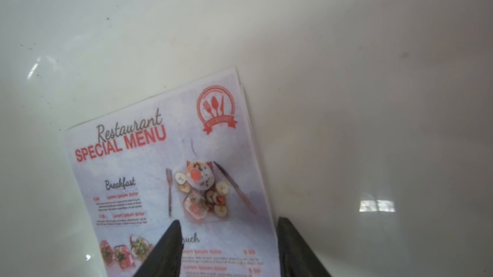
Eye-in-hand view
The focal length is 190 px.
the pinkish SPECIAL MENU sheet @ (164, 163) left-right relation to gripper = left
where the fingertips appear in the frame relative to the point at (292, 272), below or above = above
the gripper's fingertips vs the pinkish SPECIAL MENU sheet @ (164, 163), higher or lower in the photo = lower
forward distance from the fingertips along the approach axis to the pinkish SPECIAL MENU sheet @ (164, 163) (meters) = 0.029
